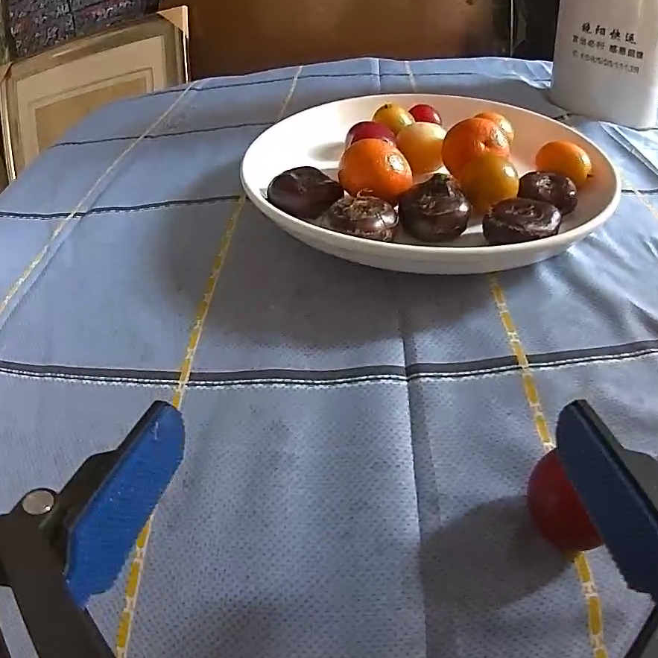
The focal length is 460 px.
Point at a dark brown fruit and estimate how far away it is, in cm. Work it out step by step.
Pixel: (435, 210)
Edges: (404, 228), (464, 195)
Size in the image = sqrt((464 - 404)**2 + (228 - 195)**2) = 68 px
Actual size ~ 3.9 cm
Depth = focal length * actual size / size in the image = 460 * 3.9 / 68 = 26.4 cm
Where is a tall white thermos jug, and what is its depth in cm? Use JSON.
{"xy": [613, 12], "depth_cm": 37.9}
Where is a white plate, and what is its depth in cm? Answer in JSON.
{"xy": [311, 136], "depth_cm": 36.5}
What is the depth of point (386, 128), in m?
0.31
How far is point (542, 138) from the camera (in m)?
0.35
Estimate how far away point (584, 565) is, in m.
0.12
